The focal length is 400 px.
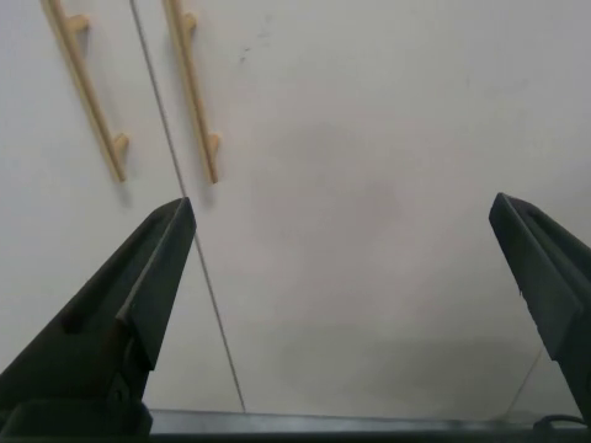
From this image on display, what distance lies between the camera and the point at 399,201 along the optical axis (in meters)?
0.360

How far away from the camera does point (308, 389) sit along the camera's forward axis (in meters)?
0.584

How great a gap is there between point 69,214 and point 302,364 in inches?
13.40

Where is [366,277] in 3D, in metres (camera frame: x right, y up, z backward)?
(0.077, -0.060, -0.425)

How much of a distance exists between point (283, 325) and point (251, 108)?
27.7 centimetres

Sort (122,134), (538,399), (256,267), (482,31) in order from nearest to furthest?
(482,31)
(122,134)
(256,267)
(538,399)

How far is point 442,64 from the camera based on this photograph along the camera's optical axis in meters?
0.283

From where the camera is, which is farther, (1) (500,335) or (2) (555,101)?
(1) (500,335)

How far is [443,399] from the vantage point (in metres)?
0.572

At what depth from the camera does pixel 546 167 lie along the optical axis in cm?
32.6

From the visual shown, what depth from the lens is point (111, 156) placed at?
1.108 feet

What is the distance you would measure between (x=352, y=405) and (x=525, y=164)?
1.465 ft

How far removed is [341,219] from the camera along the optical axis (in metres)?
0.379

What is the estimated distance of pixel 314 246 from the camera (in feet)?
1.324

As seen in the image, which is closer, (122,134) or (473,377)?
(122,134)

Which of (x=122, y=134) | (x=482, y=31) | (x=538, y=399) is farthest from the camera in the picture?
(x=538, y=399)

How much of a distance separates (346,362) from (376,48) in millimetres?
401

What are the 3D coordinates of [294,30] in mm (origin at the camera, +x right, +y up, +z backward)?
(0, 134, -278)

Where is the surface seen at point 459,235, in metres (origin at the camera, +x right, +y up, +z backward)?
(0.160, -0.014, -0.378)

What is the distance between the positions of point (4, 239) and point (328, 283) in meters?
0.348

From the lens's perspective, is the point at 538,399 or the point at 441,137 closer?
the point at 441,137

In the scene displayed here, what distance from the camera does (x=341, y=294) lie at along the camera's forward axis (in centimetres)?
44.5

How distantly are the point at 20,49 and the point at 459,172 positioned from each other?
36.0cm
